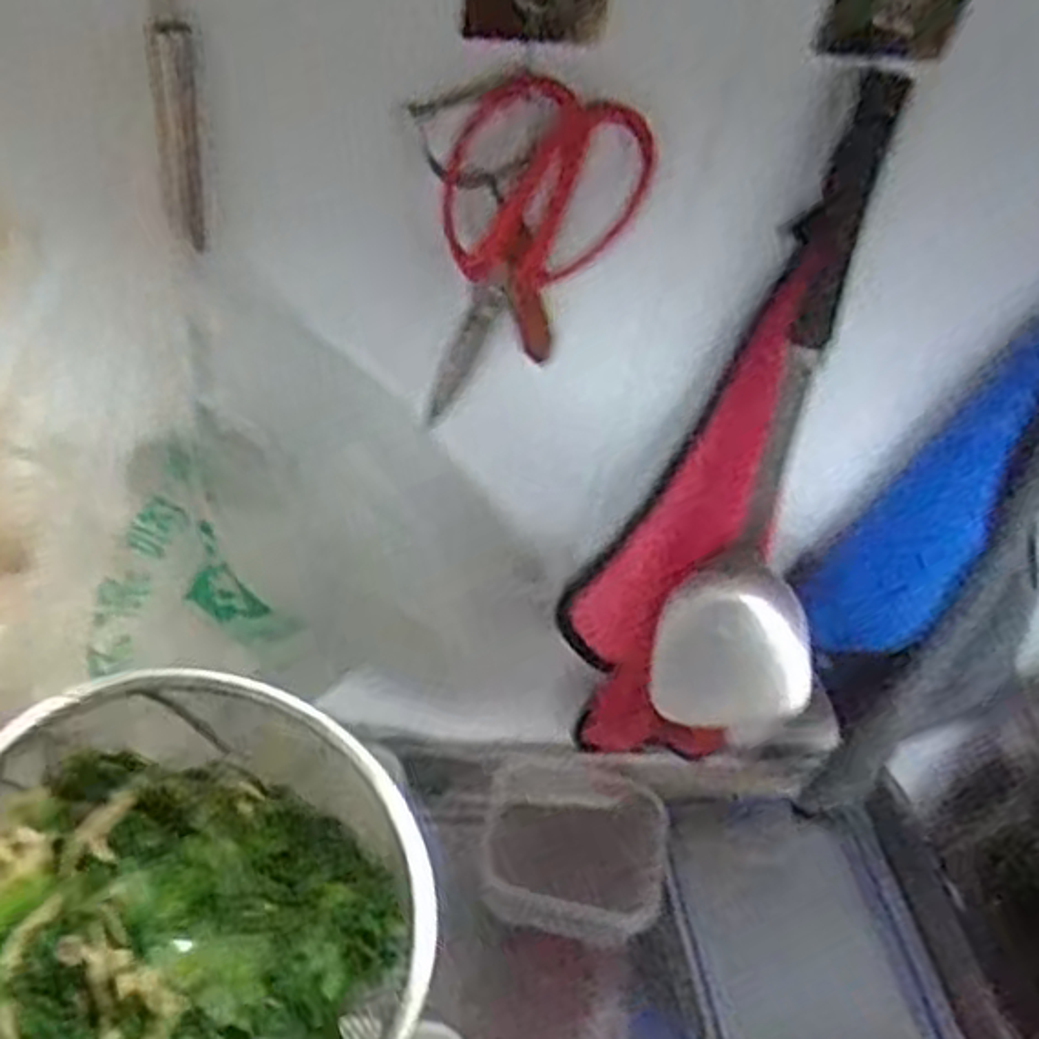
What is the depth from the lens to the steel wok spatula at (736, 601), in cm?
61.2
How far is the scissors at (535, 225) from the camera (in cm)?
56.8
